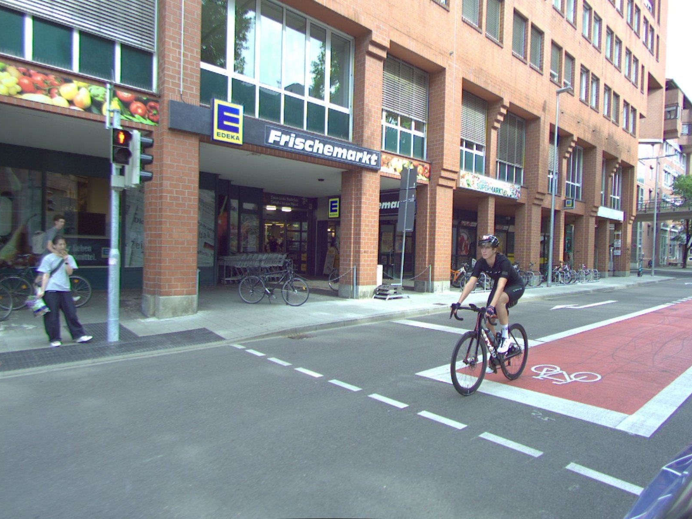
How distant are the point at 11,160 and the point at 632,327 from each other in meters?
14.6

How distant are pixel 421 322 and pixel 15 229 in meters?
9.93

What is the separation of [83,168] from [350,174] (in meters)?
7.23

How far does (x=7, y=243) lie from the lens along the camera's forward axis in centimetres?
1007

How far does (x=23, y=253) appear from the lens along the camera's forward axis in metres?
8.77

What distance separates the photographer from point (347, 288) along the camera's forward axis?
12644 millimetres

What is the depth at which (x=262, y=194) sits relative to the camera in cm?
1699

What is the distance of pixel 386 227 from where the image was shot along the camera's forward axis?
19545mm

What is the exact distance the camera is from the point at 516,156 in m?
19.5

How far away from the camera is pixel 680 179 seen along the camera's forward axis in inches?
1958

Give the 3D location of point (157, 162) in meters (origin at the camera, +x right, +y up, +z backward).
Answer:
(-3.87, 1.92, -8.65)

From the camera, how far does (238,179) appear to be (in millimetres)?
15159

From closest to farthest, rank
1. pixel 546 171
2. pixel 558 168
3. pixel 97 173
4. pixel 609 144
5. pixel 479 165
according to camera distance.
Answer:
pixel 97 173 < pixel 479 165 < pixel 546 171 < pixel 558 168 < pixel 609 144

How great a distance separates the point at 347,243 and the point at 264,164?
3246 millimetres

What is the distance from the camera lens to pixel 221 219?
14.9 meters

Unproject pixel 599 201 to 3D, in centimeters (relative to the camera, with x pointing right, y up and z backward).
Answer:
(1446, 318, -2499)

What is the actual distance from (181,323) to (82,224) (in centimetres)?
538

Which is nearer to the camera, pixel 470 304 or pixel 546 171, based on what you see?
pixel 470 304

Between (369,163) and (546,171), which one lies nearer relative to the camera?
(369,163)

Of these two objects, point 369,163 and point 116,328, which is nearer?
point 116,328

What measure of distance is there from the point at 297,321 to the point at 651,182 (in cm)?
5491

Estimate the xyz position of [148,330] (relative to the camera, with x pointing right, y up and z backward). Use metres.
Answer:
(-3.53, -1.22, -7.55)

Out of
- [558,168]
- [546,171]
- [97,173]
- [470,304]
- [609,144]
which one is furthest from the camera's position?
[609,144]
